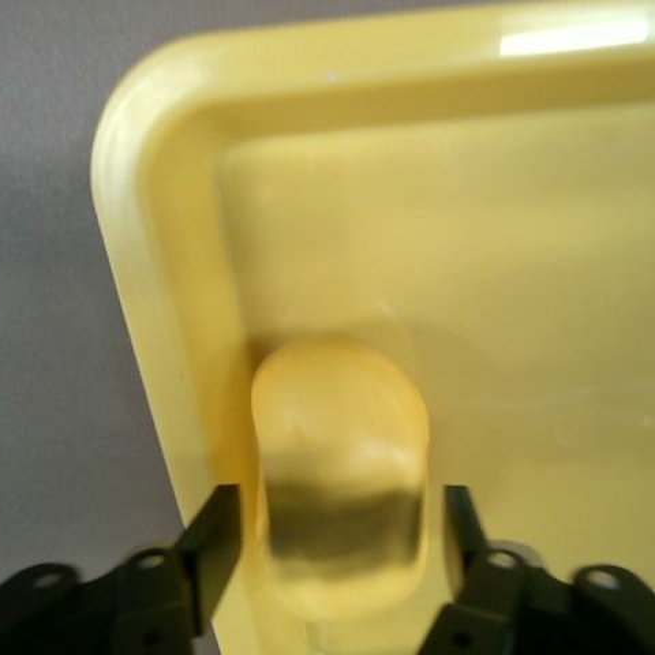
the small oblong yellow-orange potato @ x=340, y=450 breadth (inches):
1.9
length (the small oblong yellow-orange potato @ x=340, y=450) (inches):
3.4
